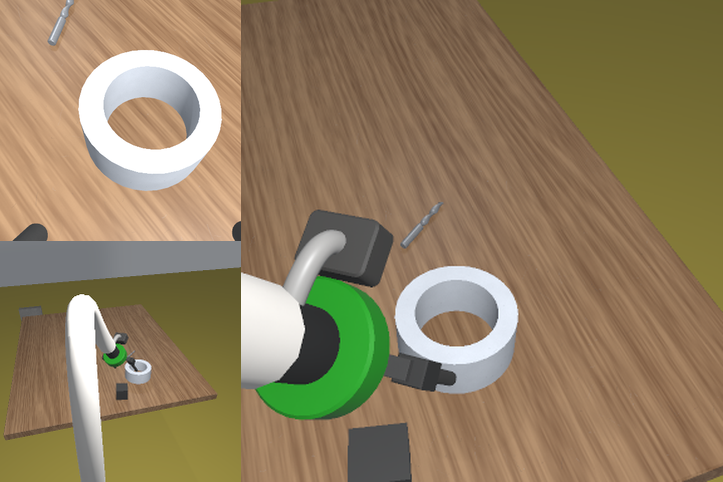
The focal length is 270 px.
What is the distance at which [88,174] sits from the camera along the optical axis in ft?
0.765

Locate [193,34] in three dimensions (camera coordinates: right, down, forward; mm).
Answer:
(87, -102, 313)

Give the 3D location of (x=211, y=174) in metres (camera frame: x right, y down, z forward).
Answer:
(0.082, 0.048, 0.233)

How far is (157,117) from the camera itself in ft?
0.851

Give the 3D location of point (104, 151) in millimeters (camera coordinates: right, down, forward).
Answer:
(-11, 22, 191)

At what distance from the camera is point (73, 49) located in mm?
297

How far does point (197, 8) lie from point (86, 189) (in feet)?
0.851

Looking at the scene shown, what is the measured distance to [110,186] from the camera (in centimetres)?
22.8

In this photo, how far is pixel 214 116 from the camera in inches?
8.10

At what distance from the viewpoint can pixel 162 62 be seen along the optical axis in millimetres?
230

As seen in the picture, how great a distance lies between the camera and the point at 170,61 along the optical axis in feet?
0.758

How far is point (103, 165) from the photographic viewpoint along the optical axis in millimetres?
211

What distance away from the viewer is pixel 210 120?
0.204 meters
